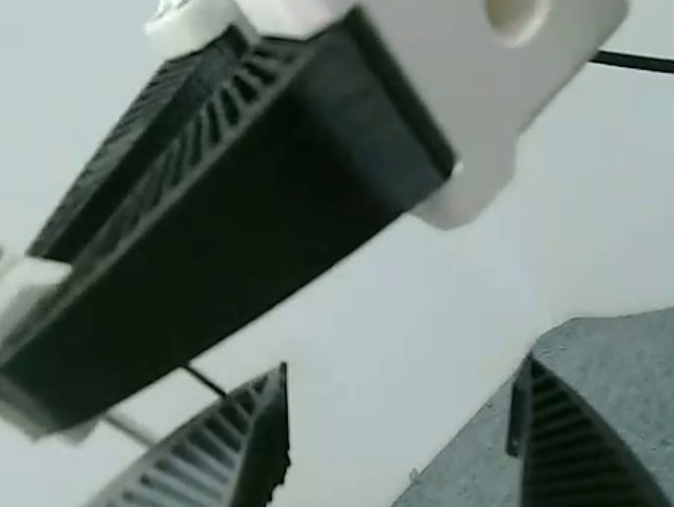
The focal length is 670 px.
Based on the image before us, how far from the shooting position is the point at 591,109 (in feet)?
2.124

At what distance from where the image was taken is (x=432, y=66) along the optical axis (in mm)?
75

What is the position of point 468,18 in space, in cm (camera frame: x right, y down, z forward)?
(1.5, -2.6, 7.6)

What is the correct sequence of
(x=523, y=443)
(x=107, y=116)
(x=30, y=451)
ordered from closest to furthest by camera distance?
1. (x=523, y=443)
2. (x=30, y=451)
3. (x=107, y=116)

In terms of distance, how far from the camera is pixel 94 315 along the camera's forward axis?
0.079 m

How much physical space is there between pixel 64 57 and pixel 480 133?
57.2 cm

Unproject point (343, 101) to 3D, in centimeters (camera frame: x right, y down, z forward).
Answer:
(0.1, -1.6, 7.1)

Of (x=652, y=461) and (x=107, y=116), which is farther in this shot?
(x=107, y=116)

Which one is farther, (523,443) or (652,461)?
(652,461)

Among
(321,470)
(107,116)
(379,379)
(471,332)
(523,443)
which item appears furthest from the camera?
(471,332)

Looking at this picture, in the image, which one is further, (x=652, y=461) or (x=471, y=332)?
(x=471, y=332)

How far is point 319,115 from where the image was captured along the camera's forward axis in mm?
70

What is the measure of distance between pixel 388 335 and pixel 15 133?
15.78 inches

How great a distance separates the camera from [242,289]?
0.262ft

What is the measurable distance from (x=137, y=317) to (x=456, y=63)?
4.7cm

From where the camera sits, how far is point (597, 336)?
30.54 inches

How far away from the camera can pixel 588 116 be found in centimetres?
65.2

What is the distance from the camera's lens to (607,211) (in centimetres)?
68.9

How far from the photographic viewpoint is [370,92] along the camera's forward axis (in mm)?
72

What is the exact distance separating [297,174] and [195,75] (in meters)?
0.060

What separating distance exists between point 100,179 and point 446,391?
66.9 cm

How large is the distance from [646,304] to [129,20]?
0.590m

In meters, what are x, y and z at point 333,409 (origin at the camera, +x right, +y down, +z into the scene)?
(-0.004, 0.157, 0.670)
